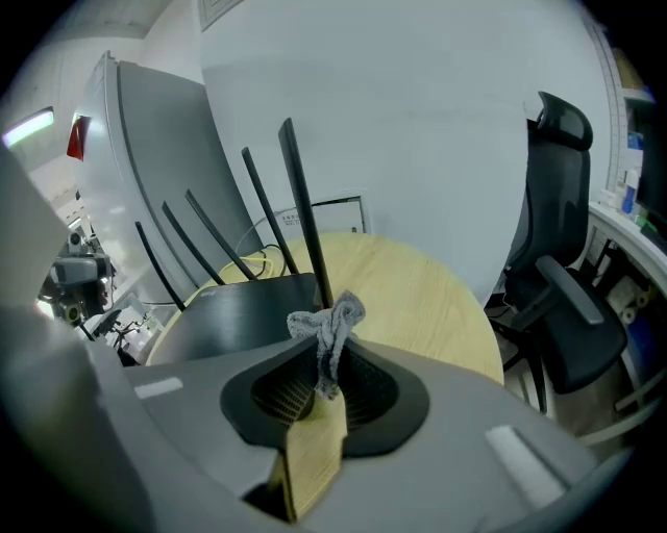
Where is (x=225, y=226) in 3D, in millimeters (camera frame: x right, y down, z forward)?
(-437, -152, 565)

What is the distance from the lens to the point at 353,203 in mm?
396

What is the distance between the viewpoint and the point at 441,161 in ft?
0.93

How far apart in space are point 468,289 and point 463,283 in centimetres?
1.3

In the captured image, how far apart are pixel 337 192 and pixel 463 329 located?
397 mm

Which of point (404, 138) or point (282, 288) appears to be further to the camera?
point (404, 138)

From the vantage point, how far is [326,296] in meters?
0.17

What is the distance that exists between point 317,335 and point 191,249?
283mm

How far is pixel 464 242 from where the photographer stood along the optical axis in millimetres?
372

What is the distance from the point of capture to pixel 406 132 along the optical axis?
0.27 m

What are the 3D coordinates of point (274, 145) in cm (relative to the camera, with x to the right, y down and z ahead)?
(-15.9, -32.5, 35.9)

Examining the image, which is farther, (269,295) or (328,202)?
(328,202)

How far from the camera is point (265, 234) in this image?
1.822 feet

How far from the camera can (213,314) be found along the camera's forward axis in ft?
0.62

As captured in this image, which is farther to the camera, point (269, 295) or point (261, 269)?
point (261, 269)

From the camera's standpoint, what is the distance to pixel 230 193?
1.979 ft

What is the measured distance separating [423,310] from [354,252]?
0.18 metres

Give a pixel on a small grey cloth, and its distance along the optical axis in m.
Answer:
[327,325], 0.101 m
